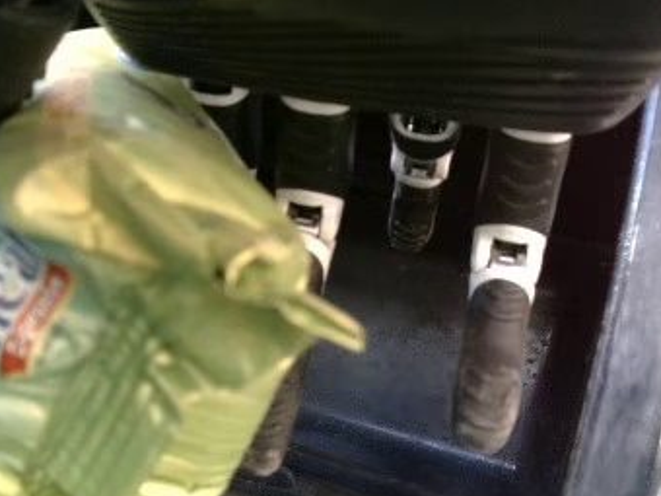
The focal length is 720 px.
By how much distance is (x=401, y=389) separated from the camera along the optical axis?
0.454 meters

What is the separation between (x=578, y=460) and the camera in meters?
0.160

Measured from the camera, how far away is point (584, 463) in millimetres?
159

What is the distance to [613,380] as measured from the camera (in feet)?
0.537

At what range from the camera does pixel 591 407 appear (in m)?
0.163

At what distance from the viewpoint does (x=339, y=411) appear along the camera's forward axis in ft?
1.540
